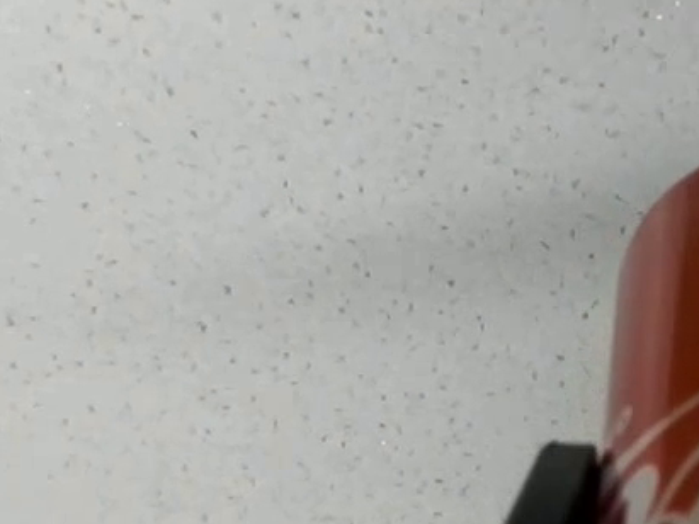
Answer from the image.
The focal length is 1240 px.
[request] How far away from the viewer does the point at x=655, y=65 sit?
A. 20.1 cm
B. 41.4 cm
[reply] B. 41.4 cm
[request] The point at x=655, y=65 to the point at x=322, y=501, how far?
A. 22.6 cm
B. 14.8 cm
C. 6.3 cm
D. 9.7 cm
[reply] A. 22.6 cm
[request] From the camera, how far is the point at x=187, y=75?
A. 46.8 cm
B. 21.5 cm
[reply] A. 46.8 cm
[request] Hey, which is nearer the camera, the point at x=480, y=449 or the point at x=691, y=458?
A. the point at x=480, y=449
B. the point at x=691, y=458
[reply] B. the point at x=691, y=458
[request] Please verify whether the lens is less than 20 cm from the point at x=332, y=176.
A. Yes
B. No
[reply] B. No
